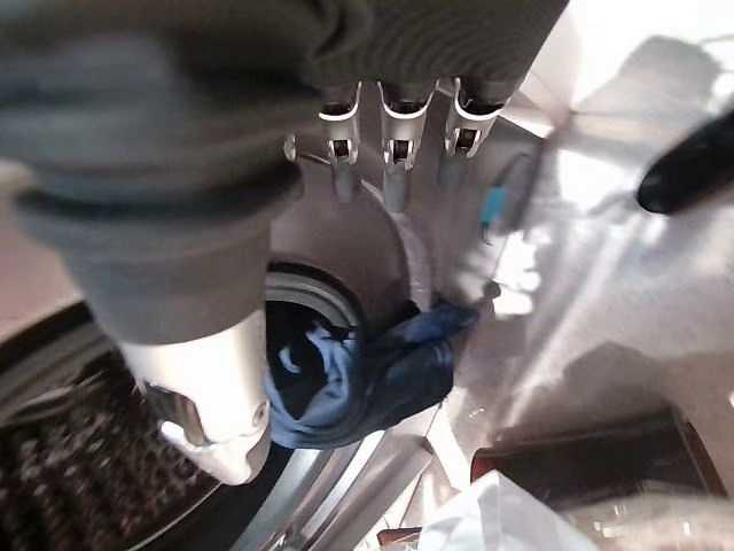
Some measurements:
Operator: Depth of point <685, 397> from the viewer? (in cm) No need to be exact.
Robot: 46 centimetres
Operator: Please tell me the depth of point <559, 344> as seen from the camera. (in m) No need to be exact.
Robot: 0.56 metres
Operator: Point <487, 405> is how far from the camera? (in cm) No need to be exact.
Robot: 66 centimetres
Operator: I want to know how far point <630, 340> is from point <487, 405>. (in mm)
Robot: 254 millimetres
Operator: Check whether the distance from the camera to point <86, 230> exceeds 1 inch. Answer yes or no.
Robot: yes
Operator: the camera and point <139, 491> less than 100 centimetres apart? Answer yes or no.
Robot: yes
